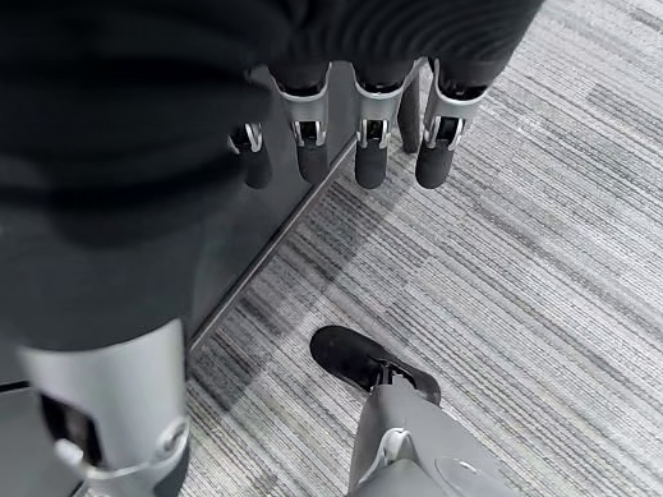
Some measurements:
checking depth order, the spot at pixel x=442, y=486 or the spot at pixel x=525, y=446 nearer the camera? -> the spot at pixel x=442, y=486
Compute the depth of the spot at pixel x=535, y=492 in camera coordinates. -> around 49.3 centimeters
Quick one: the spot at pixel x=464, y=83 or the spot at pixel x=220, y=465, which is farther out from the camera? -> the spot at pixel x=220, y=465
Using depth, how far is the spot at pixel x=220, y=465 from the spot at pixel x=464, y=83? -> around 63.0 centimeters
